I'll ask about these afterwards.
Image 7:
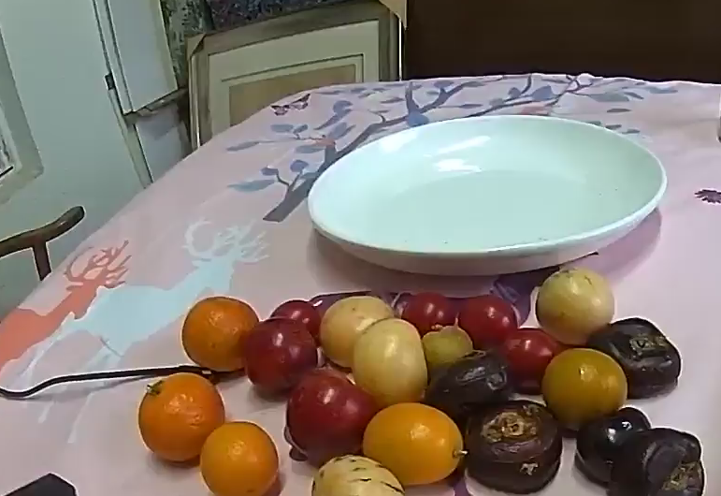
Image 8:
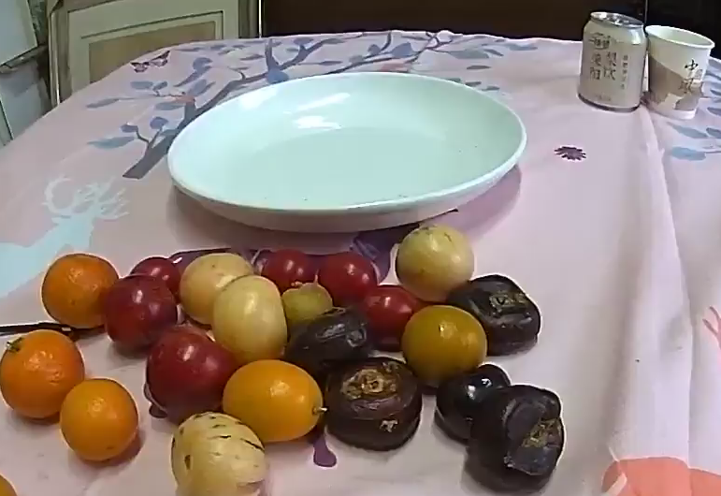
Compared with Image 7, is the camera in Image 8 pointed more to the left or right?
Right.
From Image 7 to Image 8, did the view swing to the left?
No.
